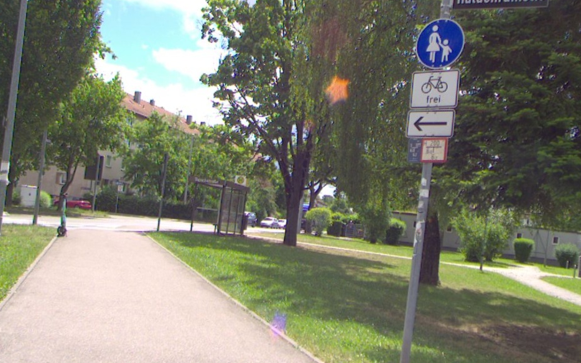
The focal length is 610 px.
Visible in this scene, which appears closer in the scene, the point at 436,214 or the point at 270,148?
the point at 436,214

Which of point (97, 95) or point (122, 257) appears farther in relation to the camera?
point (97, 95)

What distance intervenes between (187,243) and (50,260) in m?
8.82

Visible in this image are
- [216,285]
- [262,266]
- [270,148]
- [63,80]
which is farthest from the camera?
[270,148]

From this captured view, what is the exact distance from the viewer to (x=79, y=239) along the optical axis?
678 inches

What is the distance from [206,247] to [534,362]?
1342 centimetres

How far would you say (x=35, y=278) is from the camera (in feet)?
28.1

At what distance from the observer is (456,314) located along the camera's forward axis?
11.4m

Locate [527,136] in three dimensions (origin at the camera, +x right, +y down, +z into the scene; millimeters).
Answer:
(2963, -533, 7759)

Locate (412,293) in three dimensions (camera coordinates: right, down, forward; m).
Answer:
(2.95, 2.62, 14.69)

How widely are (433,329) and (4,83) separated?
1203 centimetres

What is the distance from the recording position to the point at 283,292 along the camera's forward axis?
1001cm

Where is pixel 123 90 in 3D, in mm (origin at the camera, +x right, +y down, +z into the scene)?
(-12611, -6580, 46702)

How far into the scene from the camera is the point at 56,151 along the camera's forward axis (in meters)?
43.2

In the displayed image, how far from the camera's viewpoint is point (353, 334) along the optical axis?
7121 mm

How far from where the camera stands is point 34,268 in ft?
32.1

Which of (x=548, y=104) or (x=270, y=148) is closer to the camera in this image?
(x=548, y=104)

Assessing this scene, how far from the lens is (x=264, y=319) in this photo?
7.35m

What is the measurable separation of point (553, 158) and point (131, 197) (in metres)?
61.4

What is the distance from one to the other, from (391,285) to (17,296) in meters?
11.0

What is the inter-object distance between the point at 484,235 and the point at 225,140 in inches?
698

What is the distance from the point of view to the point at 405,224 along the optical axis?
56844 millimetres

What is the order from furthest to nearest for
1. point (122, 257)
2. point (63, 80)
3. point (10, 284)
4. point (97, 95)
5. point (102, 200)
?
1. point (102, 200)
2. point (97, 95)
3. point (63, 80)
4. point (122, 257)
5. point (10, 284)
